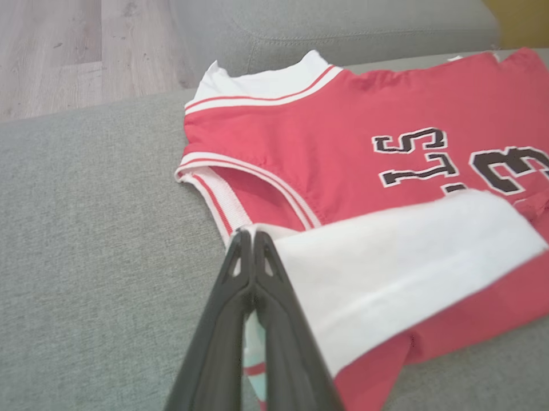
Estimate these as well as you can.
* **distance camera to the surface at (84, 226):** 6 inches
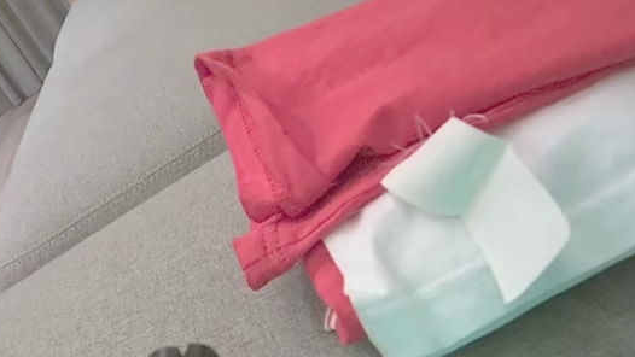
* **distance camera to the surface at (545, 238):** 6 inches
